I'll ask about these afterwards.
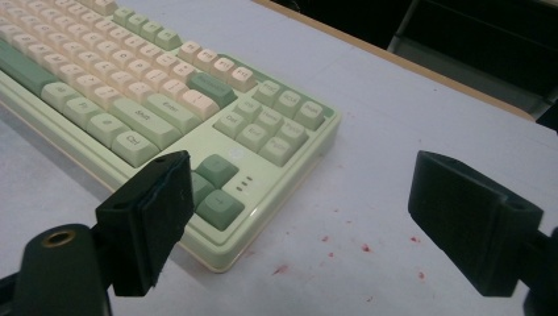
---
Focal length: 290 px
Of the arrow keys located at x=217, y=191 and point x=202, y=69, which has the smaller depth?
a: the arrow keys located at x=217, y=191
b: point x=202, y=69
a
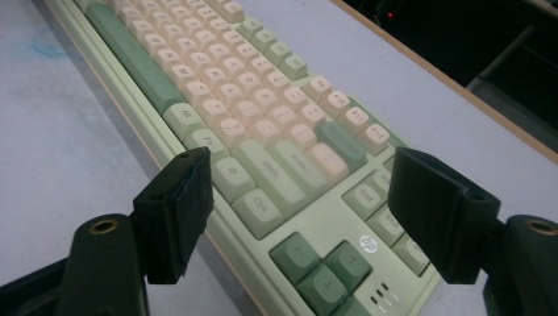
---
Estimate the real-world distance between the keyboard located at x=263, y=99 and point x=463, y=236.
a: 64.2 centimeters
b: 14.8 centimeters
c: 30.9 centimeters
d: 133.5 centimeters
b
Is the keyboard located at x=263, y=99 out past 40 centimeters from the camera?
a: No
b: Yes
a
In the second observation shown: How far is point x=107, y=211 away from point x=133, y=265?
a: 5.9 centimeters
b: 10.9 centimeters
b
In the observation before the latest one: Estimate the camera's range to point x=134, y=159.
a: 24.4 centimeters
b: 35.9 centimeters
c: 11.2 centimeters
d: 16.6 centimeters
d
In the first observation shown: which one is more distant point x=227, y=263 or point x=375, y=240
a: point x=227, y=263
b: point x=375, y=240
b
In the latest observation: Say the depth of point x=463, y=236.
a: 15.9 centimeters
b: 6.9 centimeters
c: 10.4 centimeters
b
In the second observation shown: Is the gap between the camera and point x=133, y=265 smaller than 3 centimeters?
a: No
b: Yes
a
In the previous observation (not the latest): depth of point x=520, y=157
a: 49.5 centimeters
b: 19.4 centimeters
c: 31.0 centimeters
c
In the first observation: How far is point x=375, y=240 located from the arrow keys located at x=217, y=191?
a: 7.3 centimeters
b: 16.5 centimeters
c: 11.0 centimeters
c
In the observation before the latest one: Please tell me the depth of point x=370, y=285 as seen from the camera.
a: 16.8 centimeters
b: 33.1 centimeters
a
